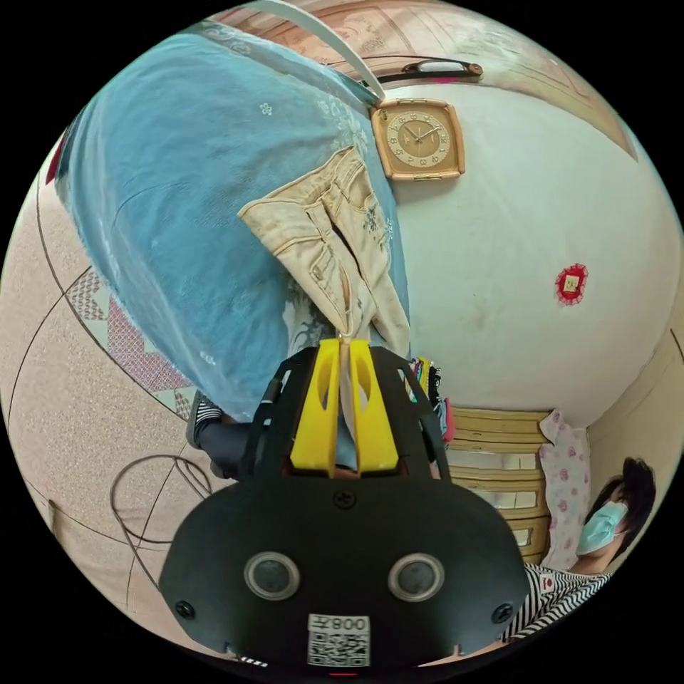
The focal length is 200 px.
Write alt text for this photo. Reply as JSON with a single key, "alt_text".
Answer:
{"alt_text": "Fisheye view of a black gripper with yellow jaws holding pale beige trousers over a blue cloth, with a person in a face mask at the lower right."}
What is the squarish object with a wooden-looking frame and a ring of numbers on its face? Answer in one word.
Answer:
Clock
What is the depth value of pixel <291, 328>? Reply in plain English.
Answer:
Roughly 11.6 in.
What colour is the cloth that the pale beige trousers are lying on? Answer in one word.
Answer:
Blue
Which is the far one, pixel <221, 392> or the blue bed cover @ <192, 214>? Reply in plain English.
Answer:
Pixel <221, 392> is farther.
